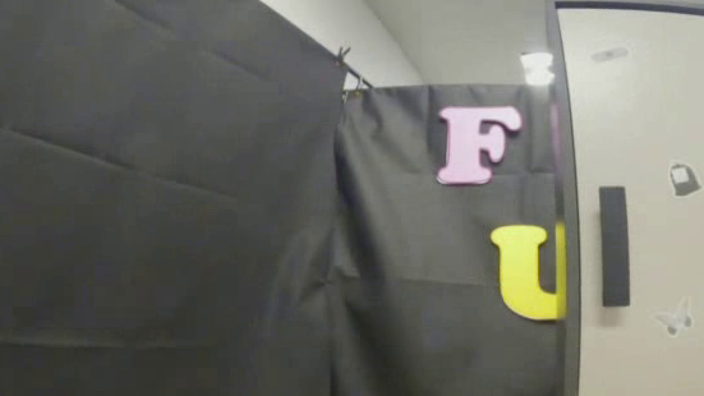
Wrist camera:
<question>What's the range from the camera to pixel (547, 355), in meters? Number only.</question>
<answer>0.941</answer>
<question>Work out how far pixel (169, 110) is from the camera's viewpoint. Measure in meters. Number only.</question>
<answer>0.899</answer>
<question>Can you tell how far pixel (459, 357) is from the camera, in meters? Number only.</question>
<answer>1.023</answer>
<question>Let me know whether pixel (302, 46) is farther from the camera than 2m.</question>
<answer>no</answer>
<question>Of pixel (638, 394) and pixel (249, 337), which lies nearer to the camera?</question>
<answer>pixel (638, 394)</answer>
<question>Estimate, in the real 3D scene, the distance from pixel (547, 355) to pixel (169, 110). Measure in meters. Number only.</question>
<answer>1.213</answer>
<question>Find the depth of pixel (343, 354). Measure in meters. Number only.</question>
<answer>1.127</answer>
